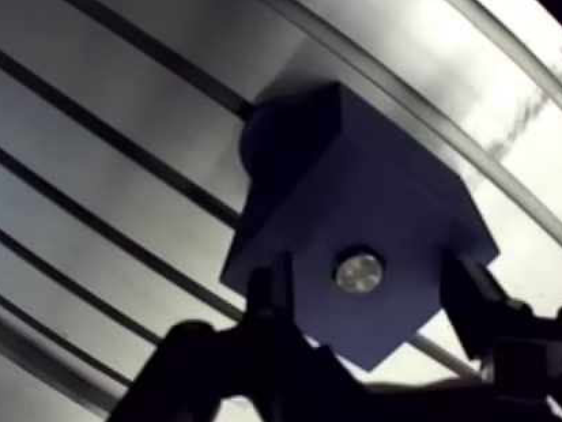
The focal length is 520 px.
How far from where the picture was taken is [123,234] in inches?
10.99

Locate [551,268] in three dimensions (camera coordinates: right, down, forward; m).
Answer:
(0.148, 0.031, 0.256)

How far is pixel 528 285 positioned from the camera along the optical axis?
0.262 metres

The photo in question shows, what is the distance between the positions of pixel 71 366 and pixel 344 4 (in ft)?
0.935

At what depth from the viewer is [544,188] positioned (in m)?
0.237

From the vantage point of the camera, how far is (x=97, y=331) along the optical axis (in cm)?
30.6

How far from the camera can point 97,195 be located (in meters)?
0.263

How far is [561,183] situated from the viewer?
23.4cm

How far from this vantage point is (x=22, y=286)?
29.7 cm

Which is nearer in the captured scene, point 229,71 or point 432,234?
point 432,234

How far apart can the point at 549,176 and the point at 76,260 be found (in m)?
0.258

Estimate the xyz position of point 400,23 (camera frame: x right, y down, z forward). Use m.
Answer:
(0.051, -0.080, 0.210)

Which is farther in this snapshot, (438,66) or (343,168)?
(438,66)

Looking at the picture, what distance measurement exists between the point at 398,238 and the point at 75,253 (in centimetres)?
18.8

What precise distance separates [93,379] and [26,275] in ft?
0.293

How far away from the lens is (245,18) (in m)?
0.216

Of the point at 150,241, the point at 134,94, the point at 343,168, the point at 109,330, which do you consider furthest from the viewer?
the point at 109,330

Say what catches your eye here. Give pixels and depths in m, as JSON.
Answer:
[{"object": "blue block", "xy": [316, 187], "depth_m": 0.172}]
